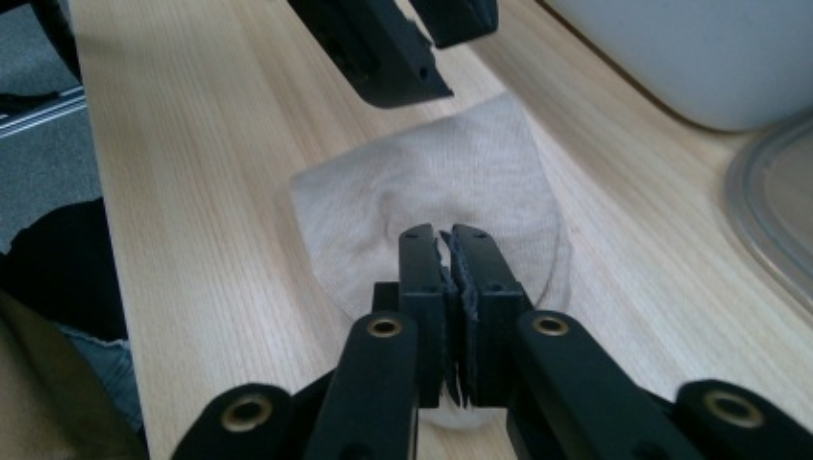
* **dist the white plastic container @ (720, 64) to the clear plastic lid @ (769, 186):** 4.7 centimeters
